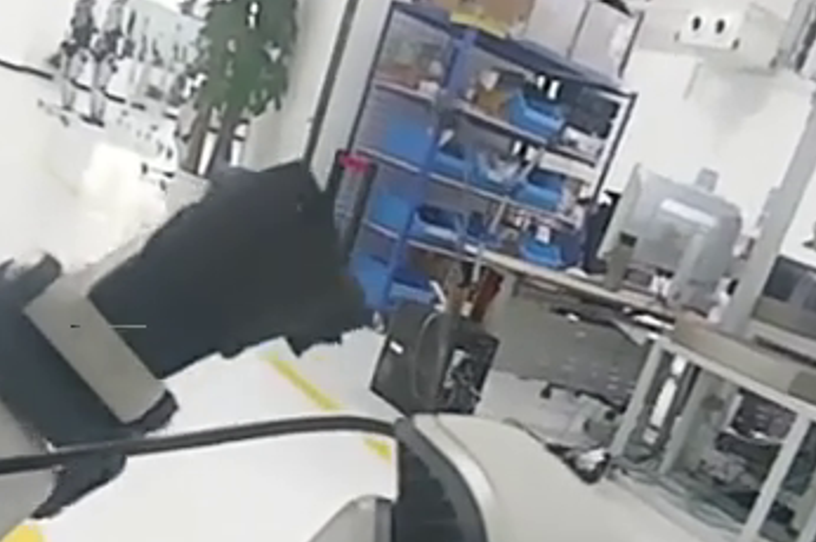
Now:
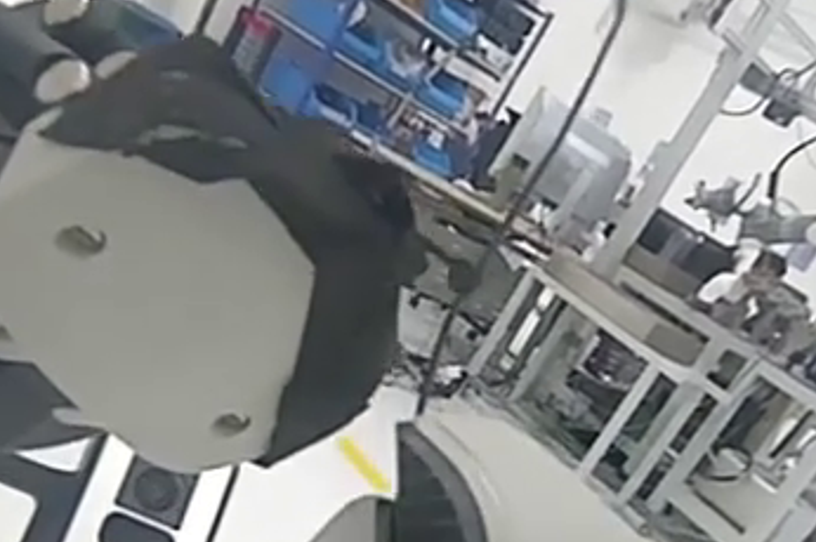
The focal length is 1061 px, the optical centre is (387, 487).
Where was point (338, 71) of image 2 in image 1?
[436, 190]
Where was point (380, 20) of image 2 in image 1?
[469, 134]
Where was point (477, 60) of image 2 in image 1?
[569, 151]
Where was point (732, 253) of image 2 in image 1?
out of view
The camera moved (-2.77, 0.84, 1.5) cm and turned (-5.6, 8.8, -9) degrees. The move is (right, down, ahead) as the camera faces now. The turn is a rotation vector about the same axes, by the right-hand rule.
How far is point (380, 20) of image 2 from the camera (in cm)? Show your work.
Same point in image 1: (469, 134)
Lens distortion: small
Without the rotation = (469, 134) rotated by (5.6, -8.8, 9) degrees = (371, 22)
Parallax in x = 371 - 380 = -9 px, too small to triangulate
Depth by eye ≈ 497.6 cm
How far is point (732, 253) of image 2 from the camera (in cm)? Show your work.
Same point in image 1: out of view, so can't triangulate
Depth by eye ≈ 410.5 cm
